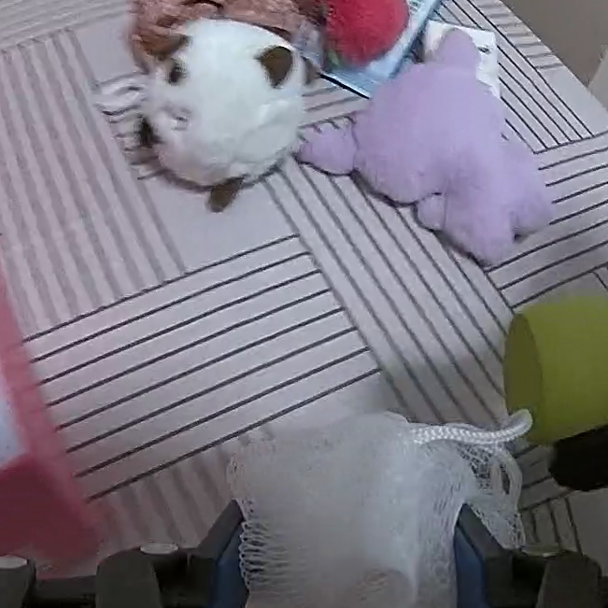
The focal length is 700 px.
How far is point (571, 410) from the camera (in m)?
0.16
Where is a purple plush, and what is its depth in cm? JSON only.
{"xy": [431, 140], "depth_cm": 29.9}
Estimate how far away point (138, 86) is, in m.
0.34
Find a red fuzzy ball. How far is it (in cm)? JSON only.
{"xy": [363, 1], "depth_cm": 32.1}
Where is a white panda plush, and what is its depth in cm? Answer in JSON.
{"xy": [223, 103], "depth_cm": 26.2}
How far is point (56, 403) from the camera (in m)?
0.26
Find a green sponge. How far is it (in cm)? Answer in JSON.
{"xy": [586, 364], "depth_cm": 16.2}
